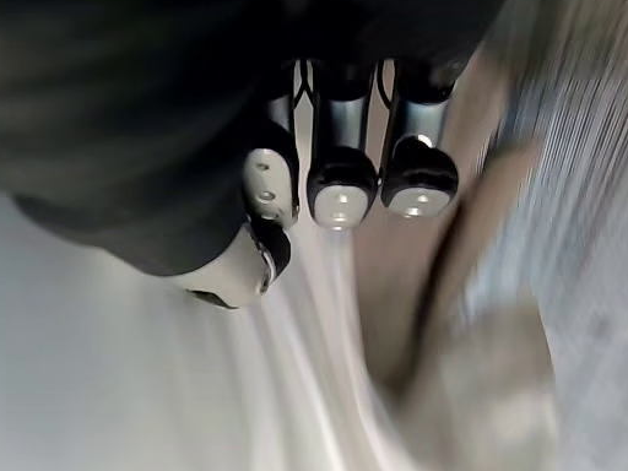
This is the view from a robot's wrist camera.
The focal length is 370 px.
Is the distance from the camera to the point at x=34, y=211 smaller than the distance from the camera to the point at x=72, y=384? yes
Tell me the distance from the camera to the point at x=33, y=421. 17.0 centimeters
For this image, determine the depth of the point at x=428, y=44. 7.1 centimeters
